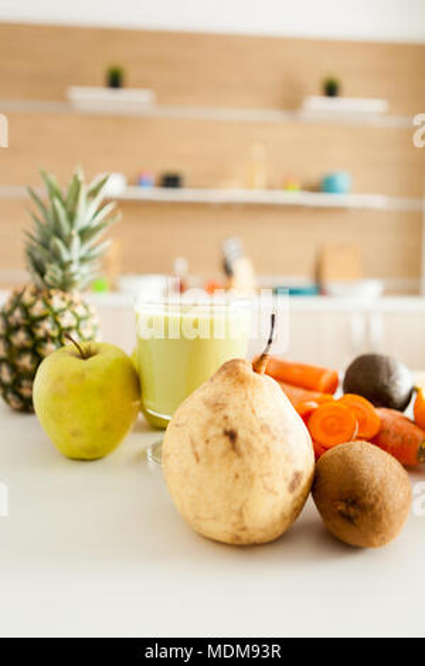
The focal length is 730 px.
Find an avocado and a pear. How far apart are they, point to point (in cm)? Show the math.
Avocado: pixel (380, 381), depth ≈ 55.0 cm
Pear: pixel (238, 456), depth ≈ 37.8 cm
Offset across the image ≈ 11.6 cm
Depth offset = 55.0 - 37.8 = 17.2 cm
Total distance = √(offset across the image² + depth offset²) = √(11.6² + 17.2²) = 20.7 cm
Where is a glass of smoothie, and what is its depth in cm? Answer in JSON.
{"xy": [184, 350], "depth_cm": 54.9}
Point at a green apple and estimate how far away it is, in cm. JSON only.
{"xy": [87, 398], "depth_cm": 49.0}
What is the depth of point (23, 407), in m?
0.637
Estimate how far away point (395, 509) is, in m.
0.378
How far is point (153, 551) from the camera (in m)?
0.389
